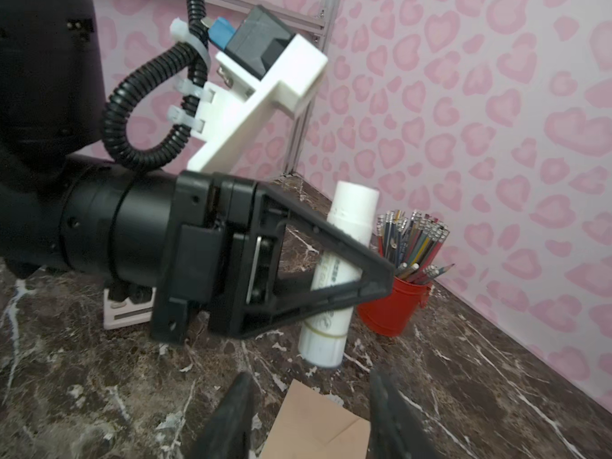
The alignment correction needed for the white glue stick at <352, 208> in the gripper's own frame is 1.0 in right and 0.3 in up.
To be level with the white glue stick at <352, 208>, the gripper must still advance 3.0 in.
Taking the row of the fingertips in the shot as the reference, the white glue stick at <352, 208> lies above it.
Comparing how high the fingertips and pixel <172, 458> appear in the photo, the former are higher.
